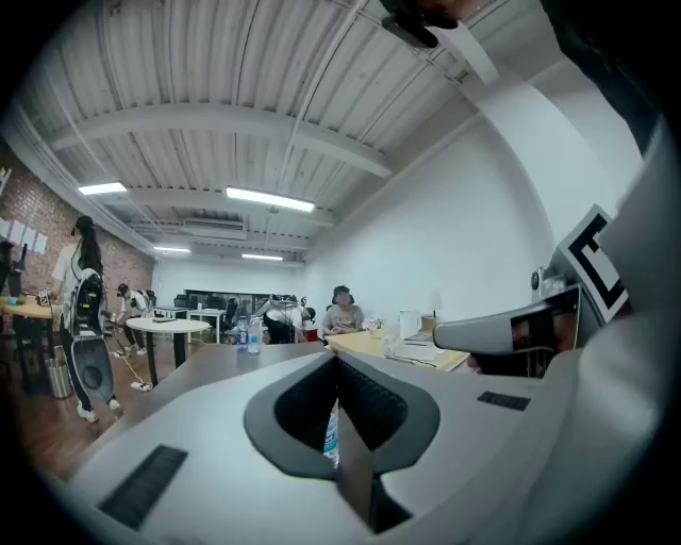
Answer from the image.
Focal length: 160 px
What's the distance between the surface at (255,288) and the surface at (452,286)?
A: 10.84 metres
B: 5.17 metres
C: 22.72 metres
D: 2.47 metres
B
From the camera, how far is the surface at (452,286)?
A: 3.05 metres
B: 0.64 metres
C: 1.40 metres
C
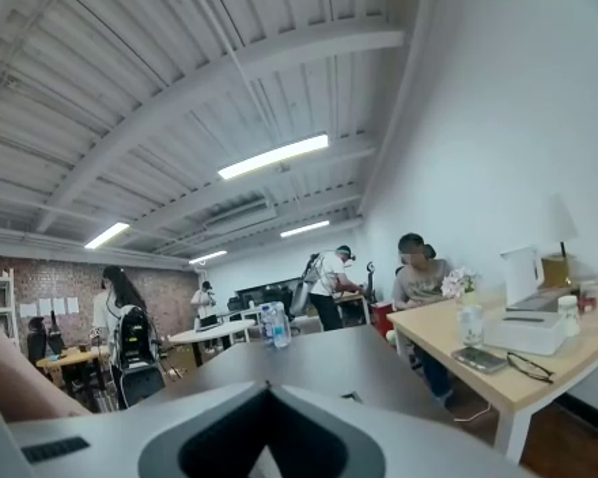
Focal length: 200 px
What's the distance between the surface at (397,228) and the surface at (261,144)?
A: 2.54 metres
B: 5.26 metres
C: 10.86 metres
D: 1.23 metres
A
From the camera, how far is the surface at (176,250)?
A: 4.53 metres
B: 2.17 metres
A
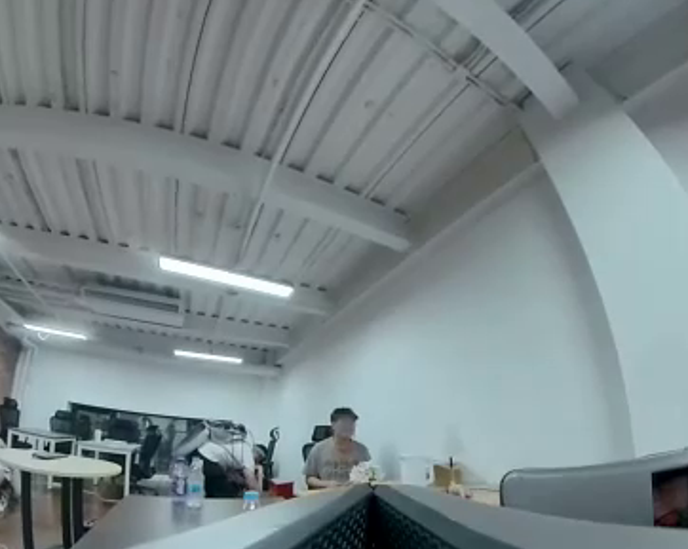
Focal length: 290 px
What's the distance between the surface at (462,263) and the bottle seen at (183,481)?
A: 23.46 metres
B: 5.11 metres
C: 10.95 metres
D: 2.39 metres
D
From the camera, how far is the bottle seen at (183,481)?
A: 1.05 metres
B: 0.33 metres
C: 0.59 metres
A
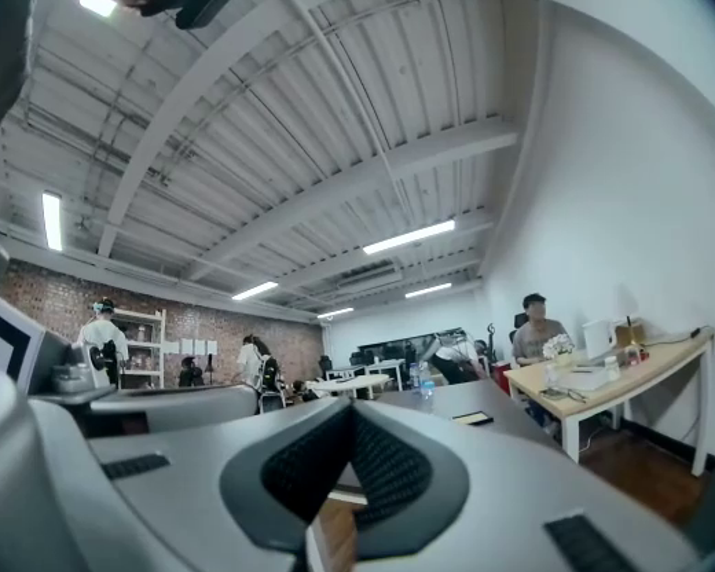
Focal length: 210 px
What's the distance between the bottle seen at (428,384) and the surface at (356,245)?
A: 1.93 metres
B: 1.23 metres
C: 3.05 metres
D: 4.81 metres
C
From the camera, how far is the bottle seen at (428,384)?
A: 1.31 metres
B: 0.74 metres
A
